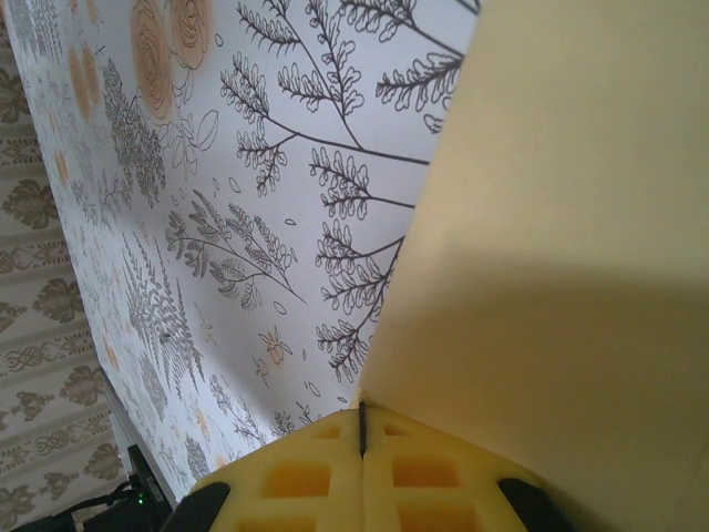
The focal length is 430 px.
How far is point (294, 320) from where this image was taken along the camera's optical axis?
11.5 centimetres

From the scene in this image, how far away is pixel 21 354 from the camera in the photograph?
612 millimetres

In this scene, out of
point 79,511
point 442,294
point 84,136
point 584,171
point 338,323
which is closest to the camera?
point 584,171

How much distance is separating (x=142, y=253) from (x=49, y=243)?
500mm

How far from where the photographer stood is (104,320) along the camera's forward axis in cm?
44.6

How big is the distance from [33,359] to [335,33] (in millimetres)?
742

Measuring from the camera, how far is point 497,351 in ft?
0.209

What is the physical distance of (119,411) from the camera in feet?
1.857

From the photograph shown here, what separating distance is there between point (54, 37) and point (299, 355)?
0.990 feet

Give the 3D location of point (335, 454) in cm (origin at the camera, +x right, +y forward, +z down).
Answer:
(-0.4, 7.0, 3.1)

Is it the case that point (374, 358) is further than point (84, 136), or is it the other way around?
point (84, 136)

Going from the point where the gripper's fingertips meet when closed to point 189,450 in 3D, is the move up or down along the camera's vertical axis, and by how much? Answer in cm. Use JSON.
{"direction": "down", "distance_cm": 7.8}

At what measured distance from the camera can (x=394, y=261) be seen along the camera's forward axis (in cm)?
7.8

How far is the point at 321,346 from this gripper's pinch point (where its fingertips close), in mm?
23

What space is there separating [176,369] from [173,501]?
0.723 feet

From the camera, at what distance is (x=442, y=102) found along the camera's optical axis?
6.2 centimetres

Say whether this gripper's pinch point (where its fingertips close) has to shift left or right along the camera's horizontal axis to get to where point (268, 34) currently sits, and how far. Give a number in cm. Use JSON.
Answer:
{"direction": "left", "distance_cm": 2.0}

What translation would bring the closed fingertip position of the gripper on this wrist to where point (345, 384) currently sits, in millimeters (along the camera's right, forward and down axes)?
(-4, 9, -8)

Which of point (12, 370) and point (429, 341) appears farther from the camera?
point (12, 370)

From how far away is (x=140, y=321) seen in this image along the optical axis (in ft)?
0.946

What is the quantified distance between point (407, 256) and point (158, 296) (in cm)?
19.2

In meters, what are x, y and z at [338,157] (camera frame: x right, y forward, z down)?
(-0.004, 0.084, -0.021)

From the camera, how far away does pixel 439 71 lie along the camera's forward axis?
0.061 metres

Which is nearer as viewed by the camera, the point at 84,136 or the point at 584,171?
the point at 584,171

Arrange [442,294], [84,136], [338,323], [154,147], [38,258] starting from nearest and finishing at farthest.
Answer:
[442,294] → [338,323] → [154,147] → [84,136] → [38,258]

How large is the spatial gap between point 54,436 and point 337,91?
2.604 ft

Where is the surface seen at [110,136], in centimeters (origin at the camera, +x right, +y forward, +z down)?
(-13.1, 22.7, -6.8)
